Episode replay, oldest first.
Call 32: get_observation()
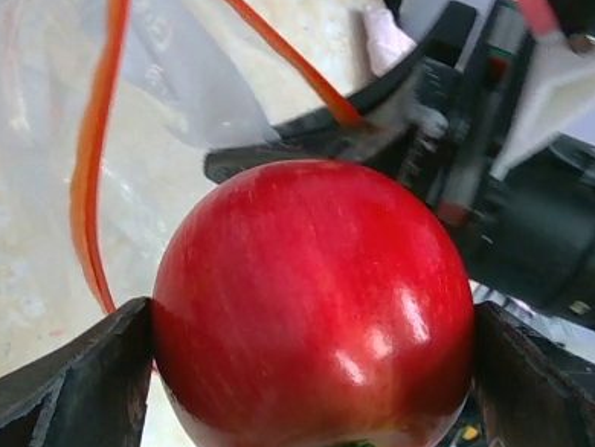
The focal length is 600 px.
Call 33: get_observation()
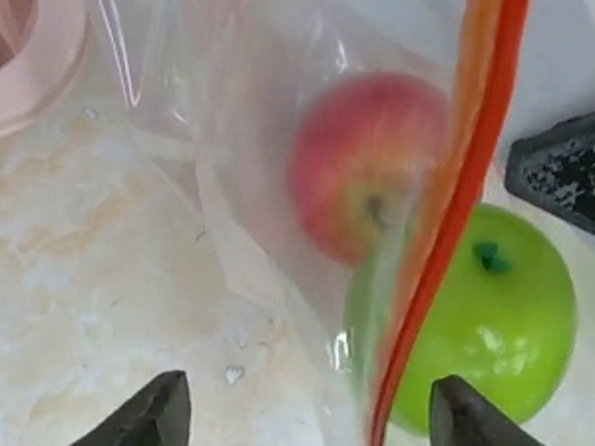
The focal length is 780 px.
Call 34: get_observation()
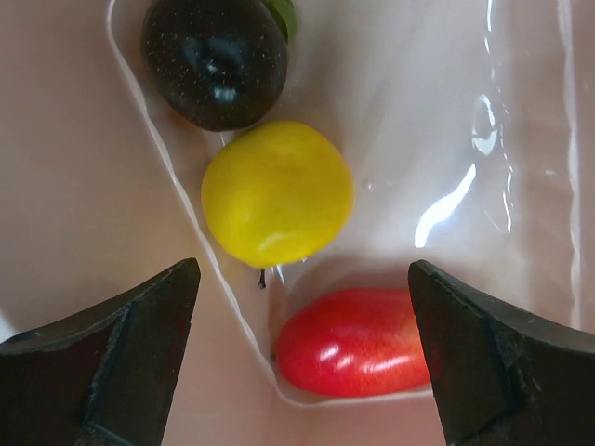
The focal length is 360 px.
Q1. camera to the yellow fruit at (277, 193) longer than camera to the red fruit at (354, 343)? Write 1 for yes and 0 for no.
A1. 0

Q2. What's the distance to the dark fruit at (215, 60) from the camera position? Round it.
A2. ~14 cm

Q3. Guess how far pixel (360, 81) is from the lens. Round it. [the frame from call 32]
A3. ~67 cm

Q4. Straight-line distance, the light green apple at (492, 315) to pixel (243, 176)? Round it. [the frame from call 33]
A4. ~15 cm

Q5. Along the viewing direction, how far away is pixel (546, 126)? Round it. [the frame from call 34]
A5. ~19 cm

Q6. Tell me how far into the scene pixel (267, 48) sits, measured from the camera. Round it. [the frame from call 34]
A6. ~15 cm

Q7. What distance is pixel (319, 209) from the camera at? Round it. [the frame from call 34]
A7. ~16 cm

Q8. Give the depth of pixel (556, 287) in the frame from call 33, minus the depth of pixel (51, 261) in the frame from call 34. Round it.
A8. 13 cm

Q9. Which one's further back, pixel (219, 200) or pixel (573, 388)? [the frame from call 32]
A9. pixel (219, 200)

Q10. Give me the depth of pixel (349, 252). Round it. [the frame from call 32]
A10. ~12 cm

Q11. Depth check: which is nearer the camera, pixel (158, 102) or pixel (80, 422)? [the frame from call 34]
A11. pixel (80, 422)

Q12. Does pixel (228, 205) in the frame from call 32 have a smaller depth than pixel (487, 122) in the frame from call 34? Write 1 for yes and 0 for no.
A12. 1

